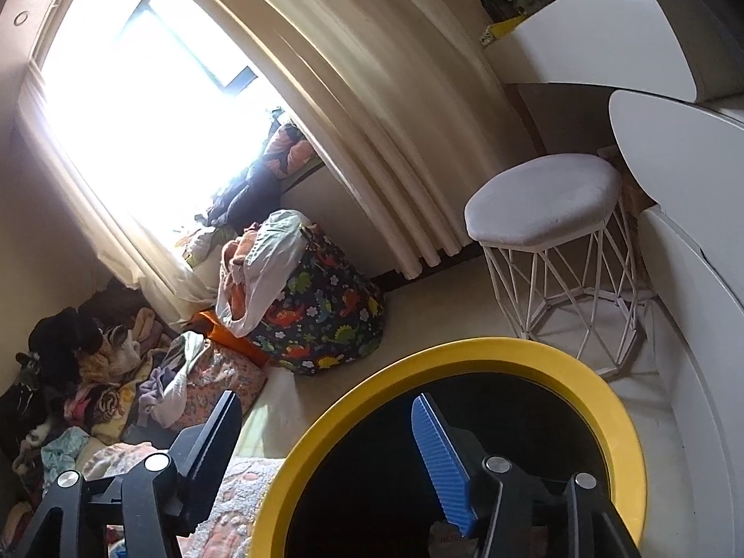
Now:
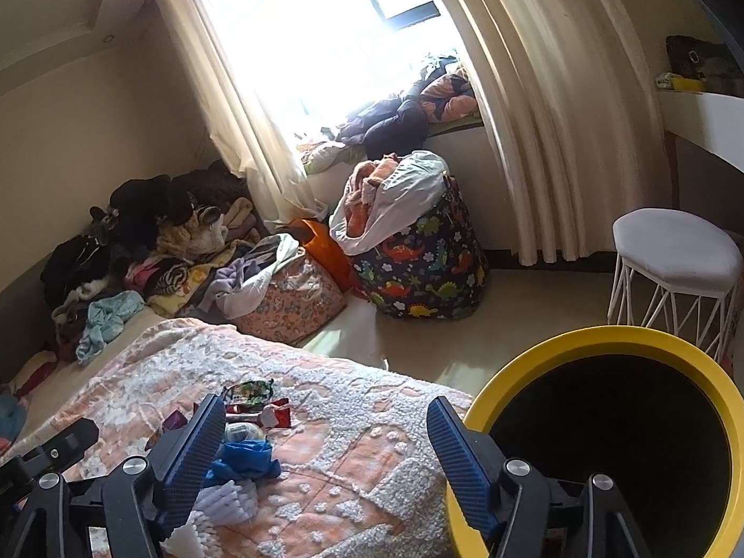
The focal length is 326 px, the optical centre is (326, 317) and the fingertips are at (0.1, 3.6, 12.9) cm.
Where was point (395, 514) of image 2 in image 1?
out of view
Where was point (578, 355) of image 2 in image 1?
[397, 391]
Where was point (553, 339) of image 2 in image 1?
[365, 381]
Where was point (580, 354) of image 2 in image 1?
[399, 389]
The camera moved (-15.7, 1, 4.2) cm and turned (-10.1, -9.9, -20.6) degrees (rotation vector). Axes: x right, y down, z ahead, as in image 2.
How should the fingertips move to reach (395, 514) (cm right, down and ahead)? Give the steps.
Match in image 1: out of view, so can't triangulate
Depth by eye ≈ 21.4 cm
Right of the camera ≈ 5.3 cm
Down from the camera ≈ 15.2 cm
From the fingertips = (right, down, depth) - fingertips = (5.3, 15.2, 21.4) - (0.1, 3.6, 12.9) = (5.2, 11.6, 8.5) cm
Between the fingers? no
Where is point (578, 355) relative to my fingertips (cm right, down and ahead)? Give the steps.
Match in image 1: (397, 391)
Lens distortion: too large to triangulate
Depth by eye ≈ 22.8 cm
Right of the camera ≈ 22.8 cm
Down from the camera ≈ 3.5 cm
From the fingertips = (right, down, depth) - fingertips = (22.8, 3.5, 22.8) - (0.1, 3.6, 12.9) = (22.7, -0.1, 9.9) cm
Between the fingers? no
